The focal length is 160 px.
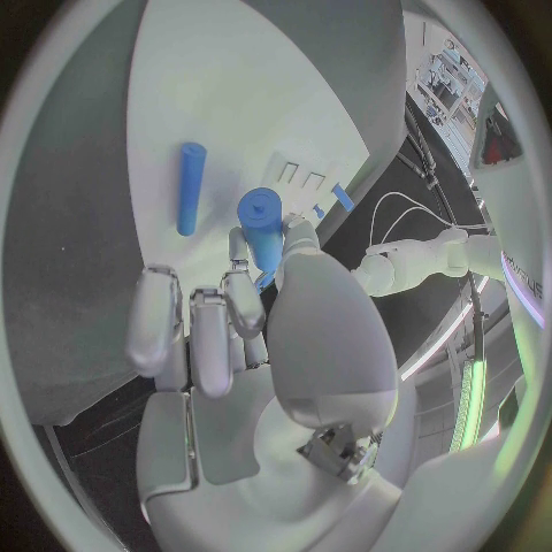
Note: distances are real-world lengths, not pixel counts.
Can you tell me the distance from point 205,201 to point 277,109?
0.251ft

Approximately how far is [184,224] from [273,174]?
8.7cm

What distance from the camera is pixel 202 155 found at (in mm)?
68

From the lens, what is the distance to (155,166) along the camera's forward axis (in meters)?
0.063

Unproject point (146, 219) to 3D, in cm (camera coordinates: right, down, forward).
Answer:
(-8.1, -3.0, 8.1)

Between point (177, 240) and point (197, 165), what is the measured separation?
0.066 meters

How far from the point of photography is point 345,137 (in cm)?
16.0

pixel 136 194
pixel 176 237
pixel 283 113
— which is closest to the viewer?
pixel 136 194

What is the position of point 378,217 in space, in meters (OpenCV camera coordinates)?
(0.508, -0.217, 0.610)

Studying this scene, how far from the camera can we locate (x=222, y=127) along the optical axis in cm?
7.4

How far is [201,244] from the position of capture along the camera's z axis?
0.466 ft

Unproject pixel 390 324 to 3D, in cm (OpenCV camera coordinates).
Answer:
(84.9, 28.0, 89.4)

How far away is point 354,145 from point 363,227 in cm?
58.2

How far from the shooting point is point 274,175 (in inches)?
5.22

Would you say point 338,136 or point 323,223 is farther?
point 323,223

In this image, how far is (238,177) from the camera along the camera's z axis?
4.47 inches

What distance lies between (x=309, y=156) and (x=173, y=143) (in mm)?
139

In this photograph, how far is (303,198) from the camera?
17.9cm

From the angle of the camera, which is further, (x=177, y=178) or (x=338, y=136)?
(x=338, y=136)

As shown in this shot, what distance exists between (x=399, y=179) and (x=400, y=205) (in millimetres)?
92

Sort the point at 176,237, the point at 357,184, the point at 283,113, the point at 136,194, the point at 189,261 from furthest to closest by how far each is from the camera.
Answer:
the point at 357,184 → the point at 189,261 → the point at 176,237 → the point at 283,113 → the point at 136,194

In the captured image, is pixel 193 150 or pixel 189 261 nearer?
pixel 193 150

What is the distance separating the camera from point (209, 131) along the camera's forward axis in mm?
71
